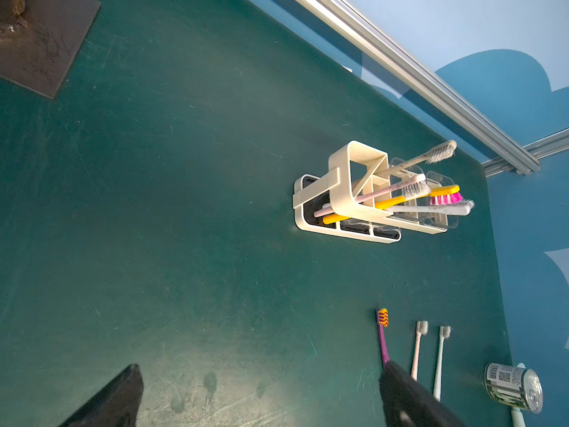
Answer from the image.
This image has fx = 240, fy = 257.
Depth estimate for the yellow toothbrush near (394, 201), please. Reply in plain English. The distance between the camera and the yellow toothbrush near (394, 201) comes out to 27.8cm.
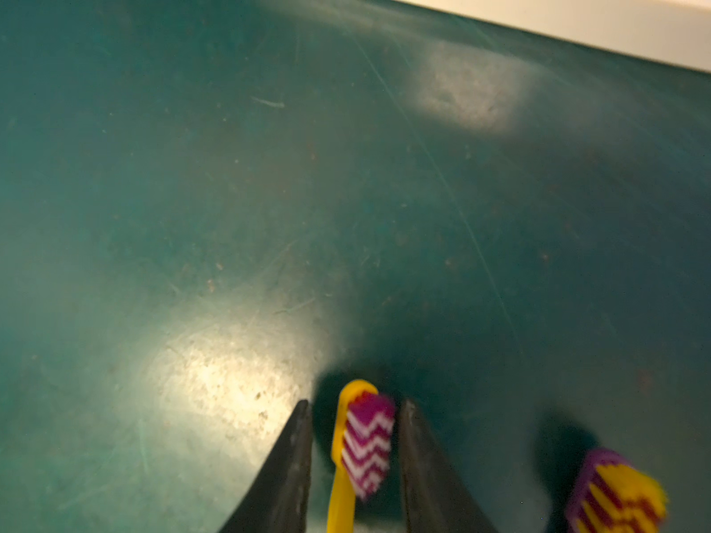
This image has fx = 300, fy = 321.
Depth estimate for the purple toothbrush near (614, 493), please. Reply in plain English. The distance between the camera and the purple toothbrush near (614, 493) comes out to 8.1cm.
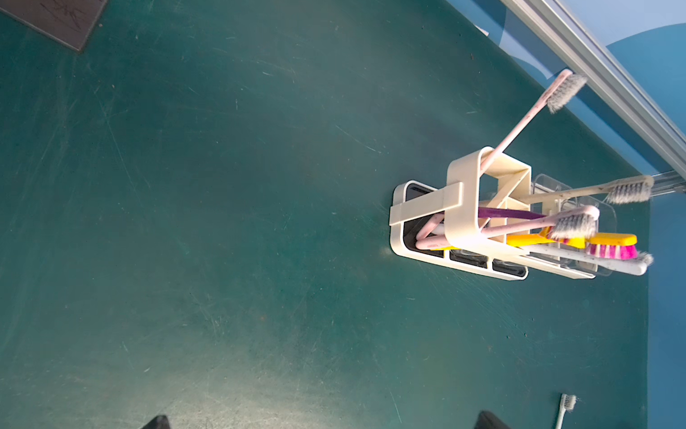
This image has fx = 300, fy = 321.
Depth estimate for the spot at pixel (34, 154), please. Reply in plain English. The distance between the camera and the spot at pixel (34, 154) comes out to 20.5cm.
